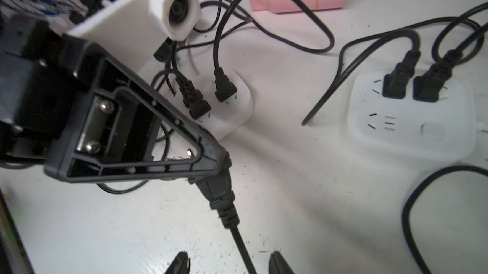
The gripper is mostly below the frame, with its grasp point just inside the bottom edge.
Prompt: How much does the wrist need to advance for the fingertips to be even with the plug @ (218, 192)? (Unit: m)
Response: about 0.025 meters

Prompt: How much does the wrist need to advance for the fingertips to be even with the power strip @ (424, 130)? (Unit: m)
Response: about 0.100 meters

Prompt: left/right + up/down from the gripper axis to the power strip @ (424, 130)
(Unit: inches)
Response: right by 7.0 inches / up by 1.2 inches

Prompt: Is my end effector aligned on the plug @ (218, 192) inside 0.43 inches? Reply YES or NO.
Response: NO

